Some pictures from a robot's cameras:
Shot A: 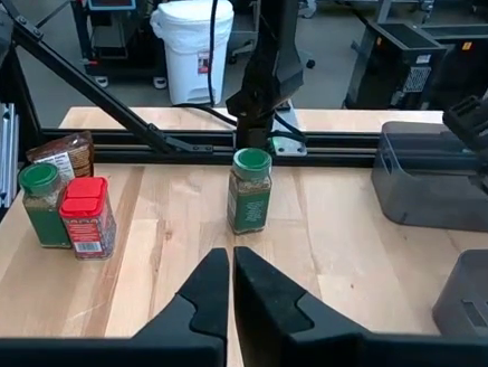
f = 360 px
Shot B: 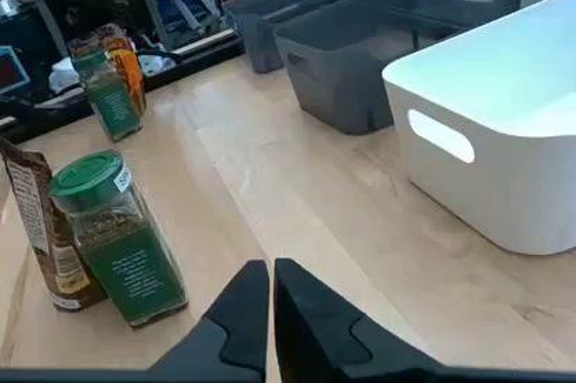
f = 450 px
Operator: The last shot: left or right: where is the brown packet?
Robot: left
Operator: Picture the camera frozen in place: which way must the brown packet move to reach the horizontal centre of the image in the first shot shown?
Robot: right
